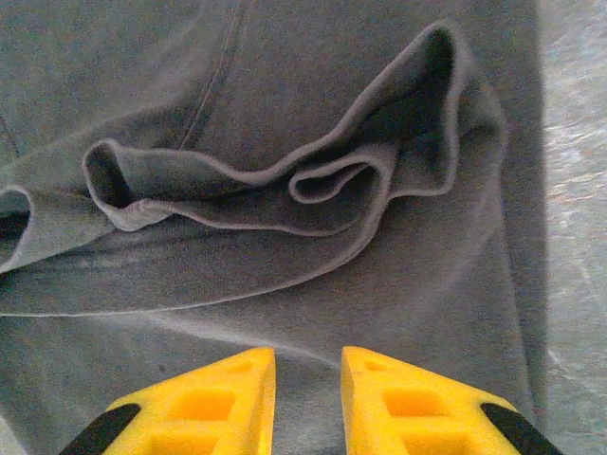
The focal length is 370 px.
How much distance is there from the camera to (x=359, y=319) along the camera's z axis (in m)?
0.129

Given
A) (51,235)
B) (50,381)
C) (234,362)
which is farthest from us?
(50,381)

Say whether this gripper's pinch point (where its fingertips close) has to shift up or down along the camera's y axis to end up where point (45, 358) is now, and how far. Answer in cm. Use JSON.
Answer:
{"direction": "down", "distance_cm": 3.3}

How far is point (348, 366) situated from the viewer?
0.260 ft

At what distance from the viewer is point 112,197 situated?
12.1 cm

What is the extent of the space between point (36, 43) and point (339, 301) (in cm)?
18.5

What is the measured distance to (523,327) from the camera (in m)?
0.134

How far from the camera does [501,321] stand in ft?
0.420

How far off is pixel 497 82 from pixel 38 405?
10.02 inches

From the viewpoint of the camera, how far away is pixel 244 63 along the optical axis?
5.81 inches

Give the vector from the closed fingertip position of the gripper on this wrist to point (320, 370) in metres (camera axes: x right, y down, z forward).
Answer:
(0.004, 0.020, 0.048)

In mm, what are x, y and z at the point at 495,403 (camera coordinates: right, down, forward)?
(33, 31, 64)

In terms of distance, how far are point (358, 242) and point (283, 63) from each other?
77 millimetres

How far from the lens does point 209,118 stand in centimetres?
15.5

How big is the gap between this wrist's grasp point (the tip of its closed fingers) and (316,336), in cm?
3.9

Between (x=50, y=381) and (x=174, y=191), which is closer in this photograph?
(x=174, y=191)

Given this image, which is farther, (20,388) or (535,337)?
(20,388)

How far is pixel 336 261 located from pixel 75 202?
0.084 m

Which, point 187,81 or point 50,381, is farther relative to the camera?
point 50,381

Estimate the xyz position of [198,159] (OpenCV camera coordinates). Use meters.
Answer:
(-0.031, -0.018, 0.104)

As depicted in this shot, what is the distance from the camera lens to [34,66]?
0.177m

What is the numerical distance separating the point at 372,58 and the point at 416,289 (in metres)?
0.084

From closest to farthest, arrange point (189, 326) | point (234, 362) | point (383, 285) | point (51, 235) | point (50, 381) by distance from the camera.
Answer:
point (234, 362) < point (51, 235) < point (383, 285) < point (189, 326) < point (50, 381)

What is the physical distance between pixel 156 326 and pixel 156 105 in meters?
0.093

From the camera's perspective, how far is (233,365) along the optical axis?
0.080 meters

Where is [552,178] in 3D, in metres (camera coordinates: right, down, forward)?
(0.083, -0.015, 0.124)

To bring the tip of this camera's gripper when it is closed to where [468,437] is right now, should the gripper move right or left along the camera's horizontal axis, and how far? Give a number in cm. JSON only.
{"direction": "right", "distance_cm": 2.4}
